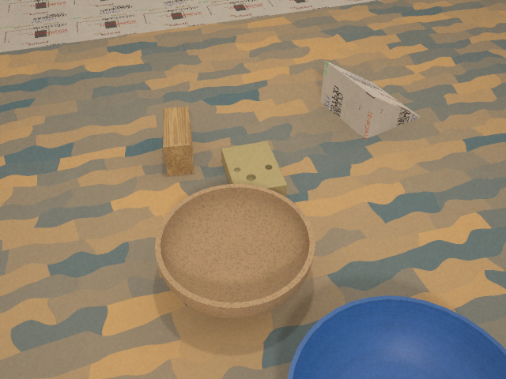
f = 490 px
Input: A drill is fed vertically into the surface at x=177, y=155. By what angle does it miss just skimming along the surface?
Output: 0°.
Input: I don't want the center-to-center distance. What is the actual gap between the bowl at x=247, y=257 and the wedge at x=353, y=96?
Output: 16 cm.
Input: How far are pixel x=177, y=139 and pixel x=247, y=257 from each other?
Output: 14 cm.
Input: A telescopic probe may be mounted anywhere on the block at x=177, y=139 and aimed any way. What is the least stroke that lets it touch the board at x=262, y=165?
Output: 3 cm.
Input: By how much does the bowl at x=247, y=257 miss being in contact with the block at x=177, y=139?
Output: 7 cm.
